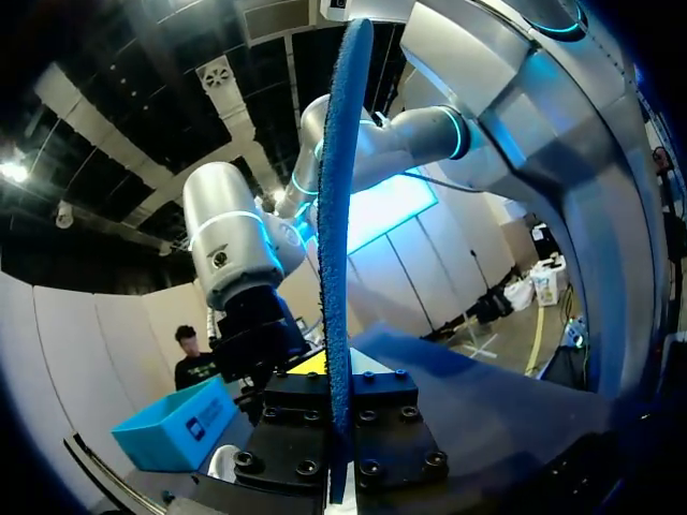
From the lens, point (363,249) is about 7.4 feet away.
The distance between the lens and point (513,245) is 7.6 feet.
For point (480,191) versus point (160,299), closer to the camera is point (480,191).
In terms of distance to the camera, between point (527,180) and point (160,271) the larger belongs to point (160,271).
